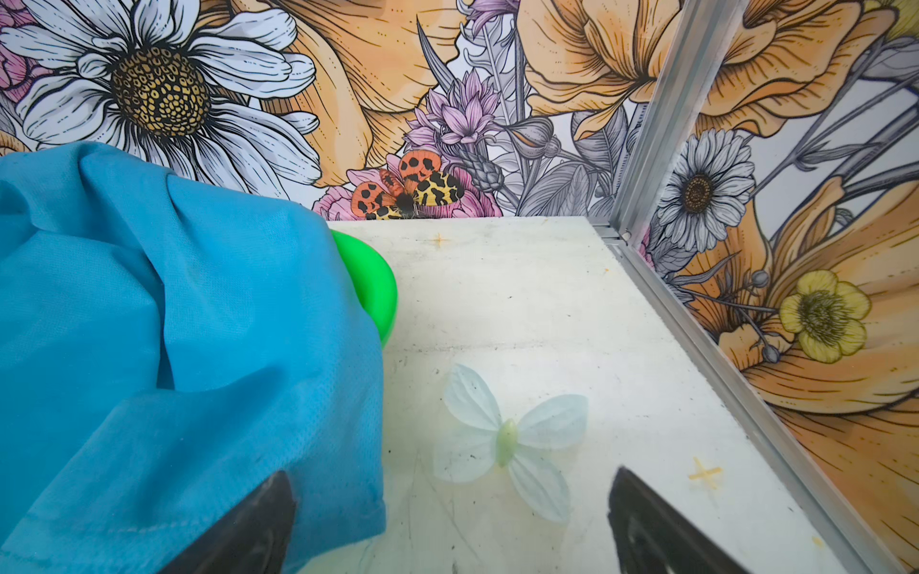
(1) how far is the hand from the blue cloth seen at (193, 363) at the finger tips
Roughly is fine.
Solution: 9 in
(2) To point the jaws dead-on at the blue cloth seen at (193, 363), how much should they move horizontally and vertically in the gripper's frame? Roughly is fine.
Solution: left by 7 in / down by 2 in
